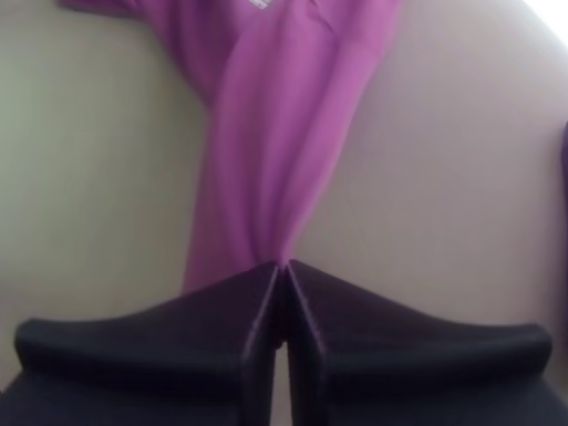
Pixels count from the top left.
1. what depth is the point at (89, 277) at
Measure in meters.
0.276 m
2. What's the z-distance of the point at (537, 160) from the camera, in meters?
0.337 m
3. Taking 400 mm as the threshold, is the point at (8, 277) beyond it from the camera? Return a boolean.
False
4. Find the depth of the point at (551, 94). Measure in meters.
0.358 m
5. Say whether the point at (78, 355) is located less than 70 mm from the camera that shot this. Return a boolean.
True
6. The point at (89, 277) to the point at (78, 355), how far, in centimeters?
27.4 cm
